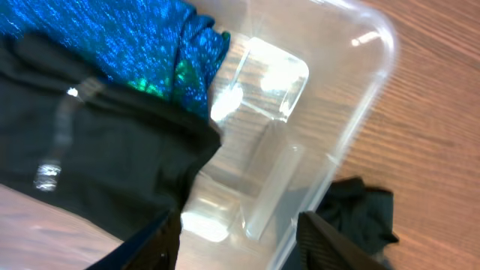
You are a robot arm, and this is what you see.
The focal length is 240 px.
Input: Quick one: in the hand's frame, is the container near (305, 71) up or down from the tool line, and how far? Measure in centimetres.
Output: Up: 2.1 centimetres
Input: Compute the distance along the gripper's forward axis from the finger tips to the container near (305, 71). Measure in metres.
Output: 0.210 metres
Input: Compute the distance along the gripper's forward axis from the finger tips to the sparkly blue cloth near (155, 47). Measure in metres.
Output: 0.159 metres
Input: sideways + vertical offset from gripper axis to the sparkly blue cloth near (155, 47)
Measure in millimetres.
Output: Left: 75 millimetres; up: 51 millimetres
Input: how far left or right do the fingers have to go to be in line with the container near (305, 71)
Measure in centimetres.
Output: Right: 7.6 centimetres
